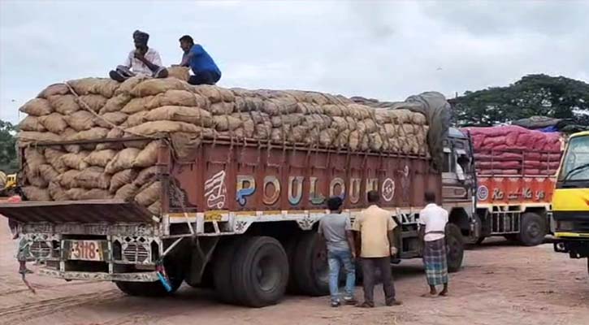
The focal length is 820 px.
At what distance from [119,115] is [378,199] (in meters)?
4.15

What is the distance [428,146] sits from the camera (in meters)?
14.1

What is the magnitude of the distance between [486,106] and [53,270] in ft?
140

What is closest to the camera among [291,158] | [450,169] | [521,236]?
[291,158]

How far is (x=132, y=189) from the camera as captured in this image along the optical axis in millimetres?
9258

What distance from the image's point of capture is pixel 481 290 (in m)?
12.0

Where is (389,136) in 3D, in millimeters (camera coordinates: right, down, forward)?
(1520, -422, 13086)

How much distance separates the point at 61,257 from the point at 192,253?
62.1 inches

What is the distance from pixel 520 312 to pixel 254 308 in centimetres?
327

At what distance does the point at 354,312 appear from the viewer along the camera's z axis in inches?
401

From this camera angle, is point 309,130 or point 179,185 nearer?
point 179,185

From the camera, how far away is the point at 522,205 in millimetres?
20359

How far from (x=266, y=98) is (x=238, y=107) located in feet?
2.54

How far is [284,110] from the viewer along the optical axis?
11172mm

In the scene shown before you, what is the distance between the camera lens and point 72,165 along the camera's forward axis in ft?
32.4

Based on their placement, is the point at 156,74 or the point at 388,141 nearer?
the point at 156,74

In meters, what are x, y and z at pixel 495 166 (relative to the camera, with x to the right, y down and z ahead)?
(4.83, 0.11, 19.69)

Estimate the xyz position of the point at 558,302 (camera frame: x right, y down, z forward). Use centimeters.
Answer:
(346, 184, 1072)

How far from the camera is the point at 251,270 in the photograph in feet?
33.7

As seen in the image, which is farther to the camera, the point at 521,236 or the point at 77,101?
the point at 521,236

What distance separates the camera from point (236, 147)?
10219mm

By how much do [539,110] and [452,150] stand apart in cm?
3545

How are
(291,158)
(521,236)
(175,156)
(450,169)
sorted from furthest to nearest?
(521,236), (450,169), (291,158), (175,156)
